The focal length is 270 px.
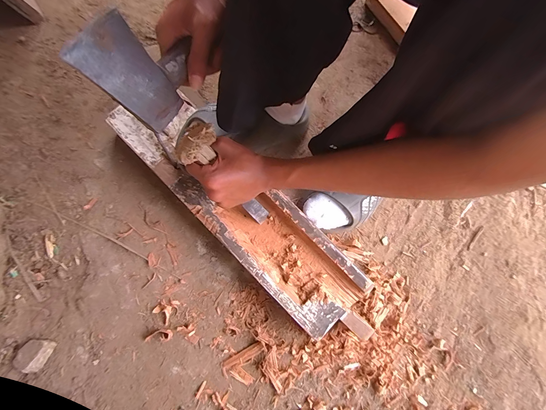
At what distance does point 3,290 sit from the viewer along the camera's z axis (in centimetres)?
46.6

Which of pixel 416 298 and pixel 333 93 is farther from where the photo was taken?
pixel 333 93

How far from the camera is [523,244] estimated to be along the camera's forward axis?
0.52 meters

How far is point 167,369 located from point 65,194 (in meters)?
0.38

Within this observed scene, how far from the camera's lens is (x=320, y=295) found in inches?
17.28

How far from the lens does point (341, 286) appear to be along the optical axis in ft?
1.51

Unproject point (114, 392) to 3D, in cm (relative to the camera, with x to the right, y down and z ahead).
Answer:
(-26.4, 31.1, 44.1)

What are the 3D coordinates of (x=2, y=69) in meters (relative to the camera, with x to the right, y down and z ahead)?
(-0.554, -0.277, 0.533)

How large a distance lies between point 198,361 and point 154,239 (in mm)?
226

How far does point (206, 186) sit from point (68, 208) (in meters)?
0.34

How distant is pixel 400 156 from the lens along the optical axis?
0.28 metres

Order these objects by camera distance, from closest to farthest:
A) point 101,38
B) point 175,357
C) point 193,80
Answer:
point 101,38 < point 193,80 < point 175,357

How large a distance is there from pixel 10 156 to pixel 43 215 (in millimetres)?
142

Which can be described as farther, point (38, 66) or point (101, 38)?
point (38, 66)

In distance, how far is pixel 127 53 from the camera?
26.4 cm

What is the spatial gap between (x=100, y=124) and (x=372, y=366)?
68.9 cm

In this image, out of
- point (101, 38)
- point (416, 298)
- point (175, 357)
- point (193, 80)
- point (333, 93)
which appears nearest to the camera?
point (101, 38)

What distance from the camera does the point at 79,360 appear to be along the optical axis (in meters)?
0.45

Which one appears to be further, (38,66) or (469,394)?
(38,66)

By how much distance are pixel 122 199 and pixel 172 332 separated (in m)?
0.26

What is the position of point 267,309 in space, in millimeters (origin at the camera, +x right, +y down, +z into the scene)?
(-10, 188, 485)

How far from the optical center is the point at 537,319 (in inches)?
19.46

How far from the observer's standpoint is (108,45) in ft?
0.82
